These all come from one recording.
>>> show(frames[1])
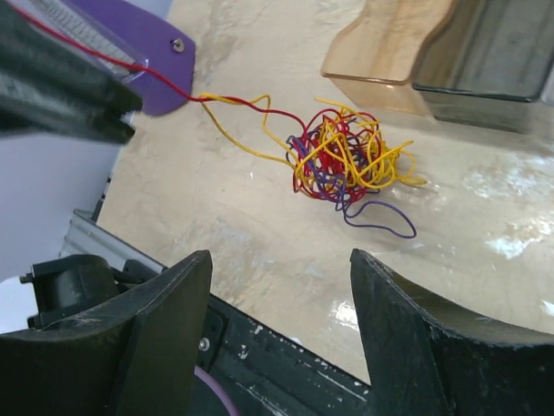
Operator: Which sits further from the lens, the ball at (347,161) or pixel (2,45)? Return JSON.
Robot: {"estimate": "ball at (347,161)"}
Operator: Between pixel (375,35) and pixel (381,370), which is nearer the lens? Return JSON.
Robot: {"estimate": "pixel (381,370)"}
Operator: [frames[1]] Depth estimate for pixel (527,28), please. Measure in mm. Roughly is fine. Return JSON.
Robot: {"estimate_mm": 278}
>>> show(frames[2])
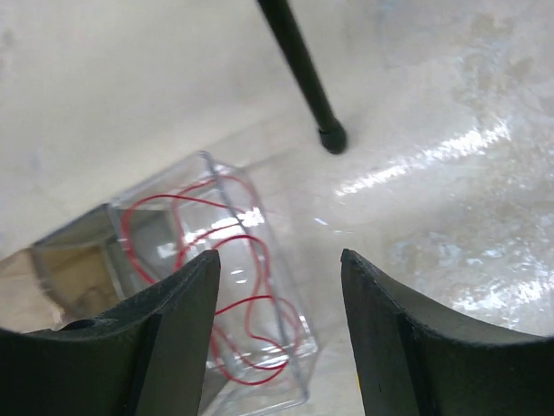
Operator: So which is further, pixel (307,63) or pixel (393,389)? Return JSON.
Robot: {"estimate": "pixel (307,63)"}
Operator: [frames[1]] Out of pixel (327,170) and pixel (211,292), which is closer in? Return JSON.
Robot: {"estimate": "pixel (327,170)"}
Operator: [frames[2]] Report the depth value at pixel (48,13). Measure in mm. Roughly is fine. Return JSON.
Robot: {"estimate_mm": 341}
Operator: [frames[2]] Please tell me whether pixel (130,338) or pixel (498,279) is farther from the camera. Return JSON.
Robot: {"estimate": "pixel (498,279)"}
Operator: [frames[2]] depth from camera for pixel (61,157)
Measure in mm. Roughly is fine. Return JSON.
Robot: {"estimate_mm": 338}
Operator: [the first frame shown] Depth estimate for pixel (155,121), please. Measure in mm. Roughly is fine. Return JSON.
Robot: {"estimate_mm": 545}
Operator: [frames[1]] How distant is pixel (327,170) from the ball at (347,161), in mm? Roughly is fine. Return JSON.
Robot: {"estimate_mm": 18}
